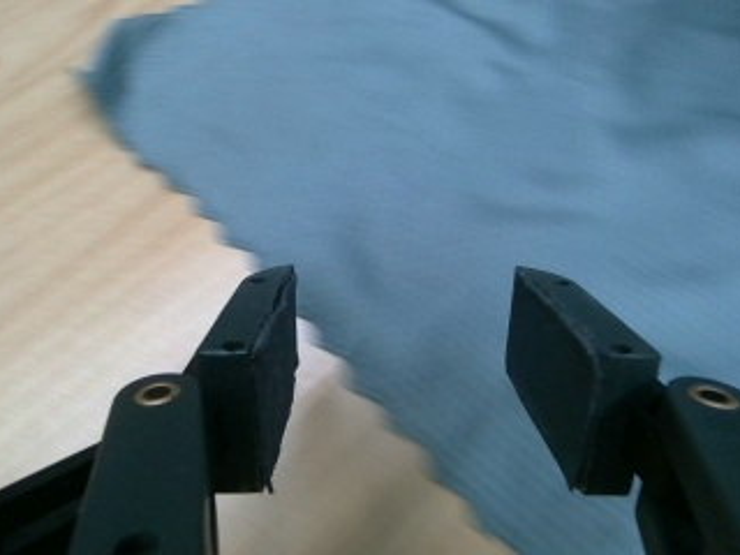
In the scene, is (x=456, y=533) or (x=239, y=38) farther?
(x=239, y=38)

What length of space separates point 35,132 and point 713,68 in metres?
0.225

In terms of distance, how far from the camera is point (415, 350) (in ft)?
0.410

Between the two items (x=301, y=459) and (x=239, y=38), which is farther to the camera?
(x=239, y=38)

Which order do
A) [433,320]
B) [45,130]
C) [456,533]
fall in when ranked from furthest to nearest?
[45,130]
[433,320]
[456,533]

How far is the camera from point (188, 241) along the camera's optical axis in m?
0.140

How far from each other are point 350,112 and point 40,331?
0.362 ft

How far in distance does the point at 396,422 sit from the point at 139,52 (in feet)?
0.520

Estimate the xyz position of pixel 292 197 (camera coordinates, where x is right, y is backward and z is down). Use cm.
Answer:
(-2.3, -14.7, -2.3)

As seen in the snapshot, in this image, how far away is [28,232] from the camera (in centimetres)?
14.3

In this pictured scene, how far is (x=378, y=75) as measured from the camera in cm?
17.1

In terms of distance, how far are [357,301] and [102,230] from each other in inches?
3.05

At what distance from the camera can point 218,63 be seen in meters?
0.175

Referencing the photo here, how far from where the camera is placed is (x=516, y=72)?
0.557 feet

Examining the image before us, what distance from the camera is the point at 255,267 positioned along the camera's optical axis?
13.7 cm

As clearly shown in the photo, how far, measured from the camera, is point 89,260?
0.138 metres

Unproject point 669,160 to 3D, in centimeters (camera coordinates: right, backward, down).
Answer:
(8.9, -15.1, -3.5)

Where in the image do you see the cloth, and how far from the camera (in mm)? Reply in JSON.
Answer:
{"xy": [514, 151], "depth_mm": 154}
